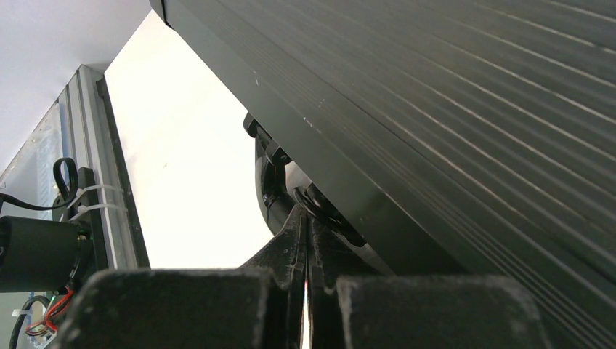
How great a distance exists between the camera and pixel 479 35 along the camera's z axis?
0.061 meters

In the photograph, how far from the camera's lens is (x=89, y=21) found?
1.419ft

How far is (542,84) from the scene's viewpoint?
2.09 inches

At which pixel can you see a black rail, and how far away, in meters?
[122,174], 0.343 meters

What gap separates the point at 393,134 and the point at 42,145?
57.0cm

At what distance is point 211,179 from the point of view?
242 mm

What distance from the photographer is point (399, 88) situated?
0.066 metres

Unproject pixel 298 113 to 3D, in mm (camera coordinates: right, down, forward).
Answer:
(-3, -16, 81)

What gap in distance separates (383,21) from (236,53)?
50 mm

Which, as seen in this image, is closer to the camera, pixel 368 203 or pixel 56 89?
pixel 368 203

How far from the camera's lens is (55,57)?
444 millimetres

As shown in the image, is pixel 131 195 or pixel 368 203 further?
pixel 131 195

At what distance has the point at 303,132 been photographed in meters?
0.082

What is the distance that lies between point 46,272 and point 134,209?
0.282 feet

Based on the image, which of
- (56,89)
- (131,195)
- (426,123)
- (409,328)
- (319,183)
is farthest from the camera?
(56,89)

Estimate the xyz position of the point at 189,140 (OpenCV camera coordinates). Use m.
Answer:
(-0.105, -0.029, 0.271)

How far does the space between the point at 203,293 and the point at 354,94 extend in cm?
5.5

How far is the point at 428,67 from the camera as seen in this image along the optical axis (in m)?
0.064
